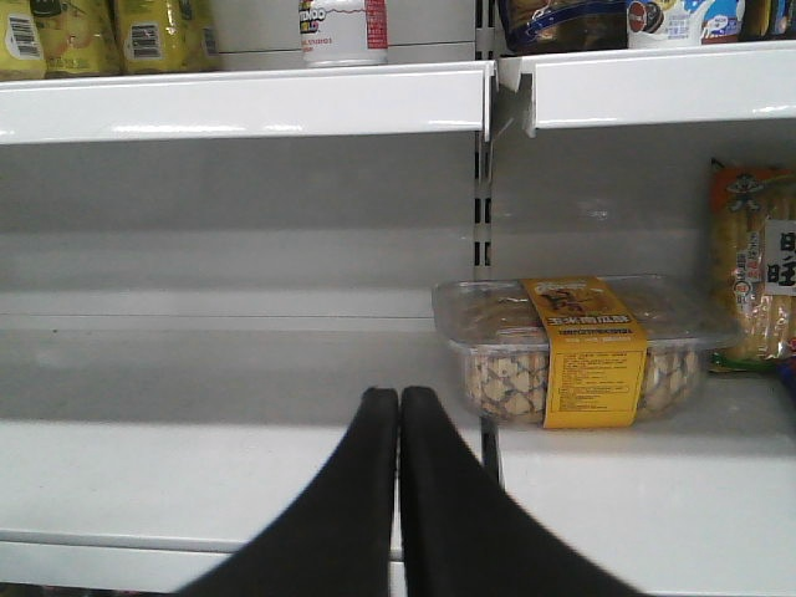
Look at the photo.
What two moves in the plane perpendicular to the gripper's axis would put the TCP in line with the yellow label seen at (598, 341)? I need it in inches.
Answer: Move 6.2 inches to the right and 5.7 inches down.
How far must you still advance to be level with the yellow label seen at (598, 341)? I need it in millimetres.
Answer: Looks like 321 millimetres.
